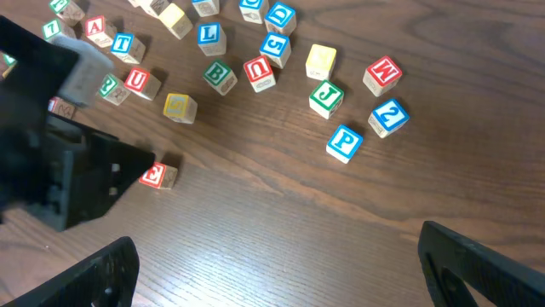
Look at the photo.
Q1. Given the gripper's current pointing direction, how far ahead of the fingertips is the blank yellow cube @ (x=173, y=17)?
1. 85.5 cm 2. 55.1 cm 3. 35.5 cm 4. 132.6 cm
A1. 3.

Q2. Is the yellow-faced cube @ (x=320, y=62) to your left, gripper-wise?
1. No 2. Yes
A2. 1.

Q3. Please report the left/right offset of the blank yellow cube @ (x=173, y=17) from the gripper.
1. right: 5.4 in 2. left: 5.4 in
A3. 2.

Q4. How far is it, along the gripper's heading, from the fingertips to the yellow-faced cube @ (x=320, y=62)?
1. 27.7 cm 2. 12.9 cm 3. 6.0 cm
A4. 1.

